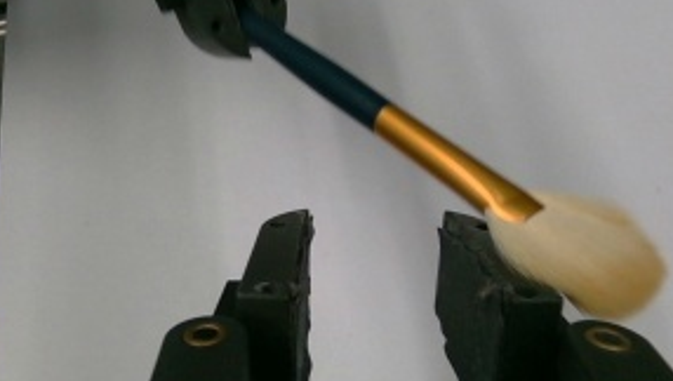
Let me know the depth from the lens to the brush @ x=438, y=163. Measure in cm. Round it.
About 8 cm.
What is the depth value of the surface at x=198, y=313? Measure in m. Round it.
About 0.21 m.
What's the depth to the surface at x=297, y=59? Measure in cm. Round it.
About 12 cm.
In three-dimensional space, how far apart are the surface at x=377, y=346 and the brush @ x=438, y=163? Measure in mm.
About 140 mm.
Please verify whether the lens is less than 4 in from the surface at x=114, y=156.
No.
